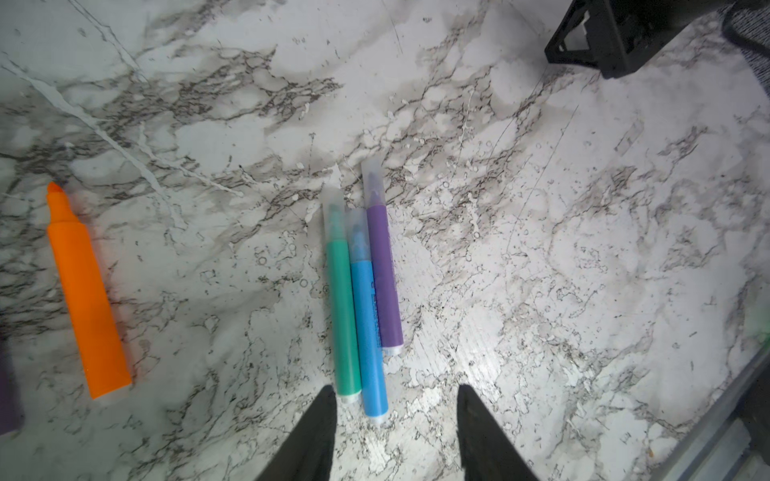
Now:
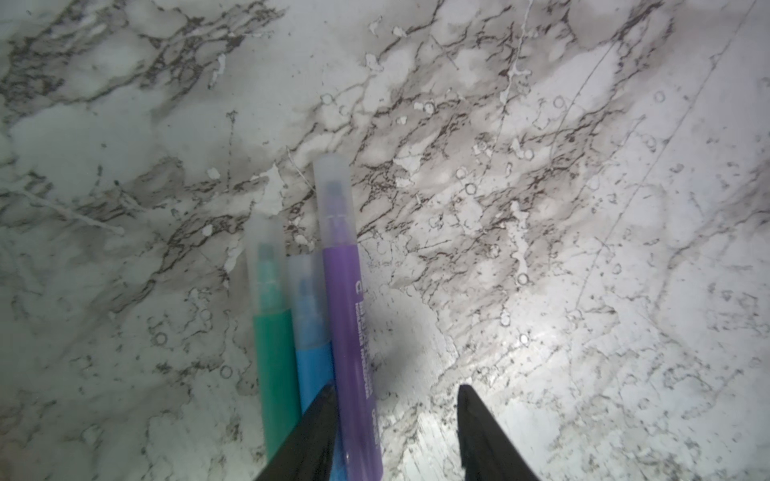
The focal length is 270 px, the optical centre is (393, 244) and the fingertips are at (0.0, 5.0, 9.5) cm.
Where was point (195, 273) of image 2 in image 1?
[286, 222]
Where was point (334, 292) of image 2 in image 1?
[376, 231]
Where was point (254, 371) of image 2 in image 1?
[321, 282]
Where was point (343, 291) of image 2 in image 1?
[381, 230]
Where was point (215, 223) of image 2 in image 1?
[300, 193]
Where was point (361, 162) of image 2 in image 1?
[386, 165]
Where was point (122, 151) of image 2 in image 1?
[245, 149]
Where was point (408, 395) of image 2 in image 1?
[415, 300]
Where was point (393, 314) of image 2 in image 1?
[405, 251]
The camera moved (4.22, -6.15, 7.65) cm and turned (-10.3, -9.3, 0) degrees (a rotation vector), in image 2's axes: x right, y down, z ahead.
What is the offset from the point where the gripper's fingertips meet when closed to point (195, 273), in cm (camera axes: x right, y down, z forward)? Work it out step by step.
Match in image 1: (286, 222)
Lens distortion: small
Without the rotation = (286, 222) rotated by (10.3, 9.3, 0) degrees = (332, 174)
Shift in x = 332 - 195 = 137 px
Pixels from centre = 332 - 393 = -61 px
Depth = (focal length * move right - pixels from centre * move ahead) / shift = (270 * 4.22 - (-61) * 7.65) / 137 = (1139.4 - (-466.65)) / 137 = 1606.05 / 137 = 11.7 cm
Right of the camera = (x - centre x) * depth / focal length = (195 - 393) * 11.7 / 270 = -8.6 cm
Down from the camera = (y - centre y) * depth / focal length = (273 - 244) * 11.7 / 270 = 1.3 cm
Offset = (right, down, depth) - fingertips = (-8.6, 1.3, 11.7) - (0.0, 5.0, 9.5) = (-8.6, -3.7, 2.2) cm
Would closing now pinch that exact spot? no
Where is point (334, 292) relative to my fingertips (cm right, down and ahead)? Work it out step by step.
Match in image 1: (376, 231)
Lens distortion: small
Without the rotation = (376, 231) rotated by (10.3, 9.3, 0) degrees = (420, 181)
Shift in y = 181 - 292 = -111 px
Pixels from centre = 181 - 244 = -63 px
Depth = (focal length * move down - pixels from centre * move ahead) / shift = (270 * (-6.15) - (-63) * 7.65) / (-111) = (-1660.5 - (-481.95)) / (-111) = -1178.55 / (-111) = 10.6 cm
Right of the camera = (x - centre x) * depth / focal length = (334 - 393) * 10.6 / 270 = -2.3 cm
Down from the camera = (y - centre y) * depth / focal length = (292 - 244) * 10.6 / 270 = 1.9 cm
Offset = (right, down, depth) - fingertips = (-2.3, 1.9, 10.6) - (0.0, 5.0, 9.5) = (-2.3, -3.1, 1.1) cm
Would closing now pinch that exact spot? no
